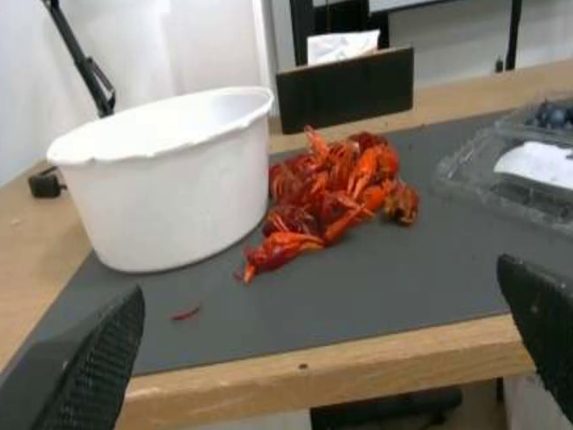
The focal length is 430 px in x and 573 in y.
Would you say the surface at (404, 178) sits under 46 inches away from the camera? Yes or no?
Yes
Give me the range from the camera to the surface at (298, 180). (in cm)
44.2 centimeters
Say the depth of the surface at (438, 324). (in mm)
269 millimeters
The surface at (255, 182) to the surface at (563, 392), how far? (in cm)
33.1 centimeters
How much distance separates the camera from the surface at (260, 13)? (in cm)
81.6 centimeters
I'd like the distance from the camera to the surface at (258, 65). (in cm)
82.4 centimeters
